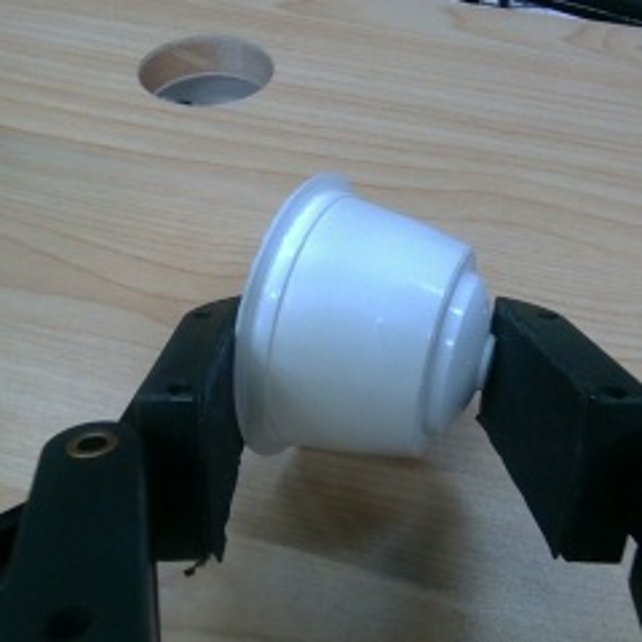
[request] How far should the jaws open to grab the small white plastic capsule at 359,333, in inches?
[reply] 1.5 inches
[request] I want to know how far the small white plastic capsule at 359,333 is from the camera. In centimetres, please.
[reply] 8.0 centimetres
